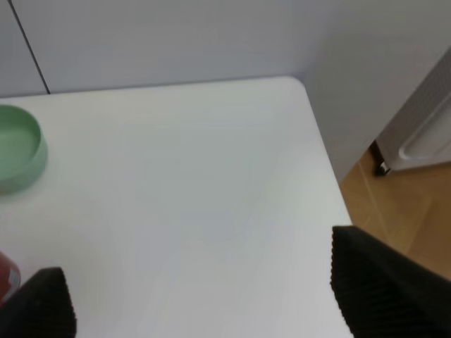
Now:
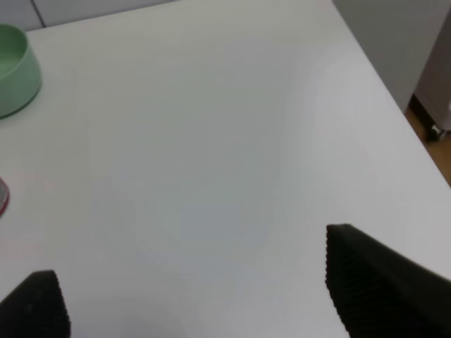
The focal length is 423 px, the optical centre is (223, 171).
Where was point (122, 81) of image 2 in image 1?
[123, 179]
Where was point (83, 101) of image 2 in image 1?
[85, 197]
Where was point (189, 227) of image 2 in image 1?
out of view
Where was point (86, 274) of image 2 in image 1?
out of view
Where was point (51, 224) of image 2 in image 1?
out of view
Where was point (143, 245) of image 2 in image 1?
out of view
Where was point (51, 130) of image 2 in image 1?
[55, 227]
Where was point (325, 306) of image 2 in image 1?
out of view
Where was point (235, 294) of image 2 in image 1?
out of view
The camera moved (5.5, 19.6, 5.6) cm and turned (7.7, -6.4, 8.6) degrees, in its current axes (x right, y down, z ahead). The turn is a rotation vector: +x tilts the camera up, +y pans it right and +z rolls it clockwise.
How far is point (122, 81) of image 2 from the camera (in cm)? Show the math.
Same point in image 1: (123, 179)
Lens distortion: small
Corrected for the turn = (123, 179) rotated by (-7.7, 6.4, -8.6) degrees = (177, 247)
Disparity in y = 247 - 81 = 166 px
Pixels from centre = 247 - 171 = 76 px
Depth = (focal length * move down - pixels from centre * move ahead) / disparity = (423 * 19.6 - 76 * 5.6) / 166 = (8290.8 - 425.6) / 166 = 7865.2 / 166 = 47.4 cm
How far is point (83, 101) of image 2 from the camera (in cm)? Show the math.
Same point in image 1: (85, 197)
Lens distortion: small
Corrected for the turn = (85, 197) rotated by (-7.7, 6.4, -8.6) degrees = (143, 270)
Disparity in y = 270 - 101 = 169 px
Pixels from centre = 270 - 171 = 99 px
Depth = (focal length * move down - pixels from centre * move ahead) / disparity = (423 * 19.6 - 99 * 5.6) / 169 = (8290.8 - 554.4) / 169 = 7736.4 / 169 = 45.8 cm
